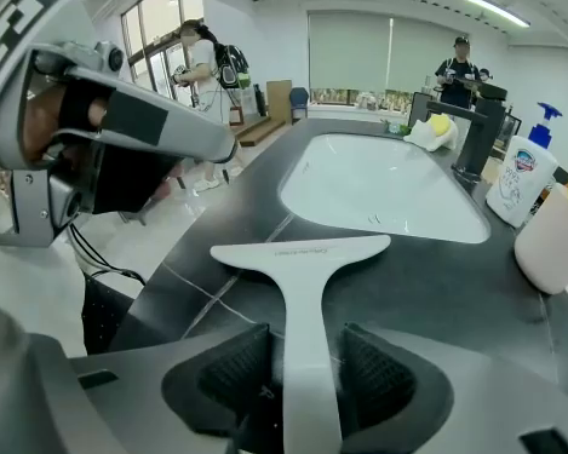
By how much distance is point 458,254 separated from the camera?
0.429ft

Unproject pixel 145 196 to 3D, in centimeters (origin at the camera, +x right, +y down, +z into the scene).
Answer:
(-10.5, -2.3, 12.4)

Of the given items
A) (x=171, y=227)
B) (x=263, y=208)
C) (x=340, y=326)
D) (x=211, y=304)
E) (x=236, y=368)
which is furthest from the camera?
(x=171, y=227)

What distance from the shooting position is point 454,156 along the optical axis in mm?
325

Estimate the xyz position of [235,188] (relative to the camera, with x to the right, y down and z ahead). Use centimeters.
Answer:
(-7.0, -5.6, 26.1)

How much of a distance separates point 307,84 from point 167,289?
4.700 meters

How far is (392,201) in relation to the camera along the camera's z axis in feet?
0.713

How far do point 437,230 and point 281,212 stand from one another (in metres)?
0.185

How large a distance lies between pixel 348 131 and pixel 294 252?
1.641ft

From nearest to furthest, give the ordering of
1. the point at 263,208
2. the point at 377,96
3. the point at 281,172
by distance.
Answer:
the point at 263,208 → the point at 281,172 → the point at 377,96

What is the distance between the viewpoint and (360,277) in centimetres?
13.2

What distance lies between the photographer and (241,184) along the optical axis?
26.8 centimetres

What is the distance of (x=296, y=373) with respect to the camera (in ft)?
0.264

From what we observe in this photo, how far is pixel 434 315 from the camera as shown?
0.098 meters

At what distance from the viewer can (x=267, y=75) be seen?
11.648ft

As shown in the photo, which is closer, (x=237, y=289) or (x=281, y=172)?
(x=237, y=289)

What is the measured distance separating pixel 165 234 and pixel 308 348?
6.124 ft

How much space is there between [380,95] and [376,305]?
4709mm

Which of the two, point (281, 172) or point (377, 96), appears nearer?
point (281, 172)

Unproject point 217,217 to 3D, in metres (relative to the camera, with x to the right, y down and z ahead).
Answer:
(-0.079, -0.012, 0.214)

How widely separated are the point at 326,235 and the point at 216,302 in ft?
0.371

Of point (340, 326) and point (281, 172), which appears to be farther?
point (281, 172)

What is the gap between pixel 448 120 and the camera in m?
0.324
